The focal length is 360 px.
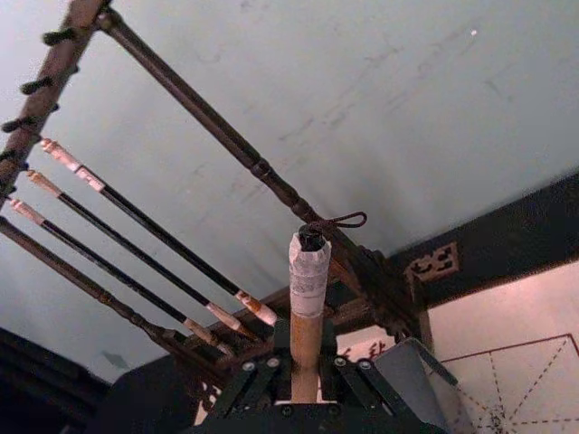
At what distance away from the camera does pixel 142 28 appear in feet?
1.004

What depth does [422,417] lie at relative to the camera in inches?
7.69

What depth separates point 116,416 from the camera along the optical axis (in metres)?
0.704

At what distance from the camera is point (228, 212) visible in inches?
16.95

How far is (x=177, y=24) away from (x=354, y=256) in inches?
9.47

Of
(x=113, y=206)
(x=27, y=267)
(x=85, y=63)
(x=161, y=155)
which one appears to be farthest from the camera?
(x=27, y=267)

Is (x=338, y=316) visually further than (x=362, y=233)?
No

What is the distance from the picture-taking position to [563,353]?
221 millimetres

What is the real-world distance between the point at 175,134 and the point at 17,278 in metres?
0.519

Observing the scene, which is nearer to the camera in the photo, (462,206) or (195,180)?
(462,206)

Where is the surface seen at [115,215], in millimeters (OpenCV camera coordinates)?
(-233, -2, 481)

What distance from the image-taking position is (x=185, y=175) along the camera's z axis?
1.333ft

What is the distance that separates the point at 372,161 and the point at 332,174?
0.042 m

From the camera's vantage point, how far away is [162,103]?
0.351 m

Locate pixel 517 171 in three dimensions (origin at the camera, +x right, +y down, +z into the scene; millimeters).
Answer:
(208, -42, 319)

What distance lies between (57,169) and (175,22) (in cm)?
27.4

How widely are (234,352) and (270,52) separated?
292 mm

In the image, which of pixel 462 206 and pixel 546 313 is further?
pixel 462 206

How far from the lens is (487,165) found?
12.68 inches

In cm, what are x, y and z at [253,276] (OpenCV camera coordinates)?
(-4.7, 8.3, 50.1)

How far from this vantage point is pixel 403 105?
0.303 metres

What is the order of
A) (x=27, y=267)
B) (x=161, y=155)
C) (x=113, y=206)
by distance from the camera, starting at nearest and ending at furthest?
(x=161, y=155), (x=113, y=206), (x=27, y=267)

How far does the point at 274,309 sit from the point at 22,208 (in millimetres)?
228
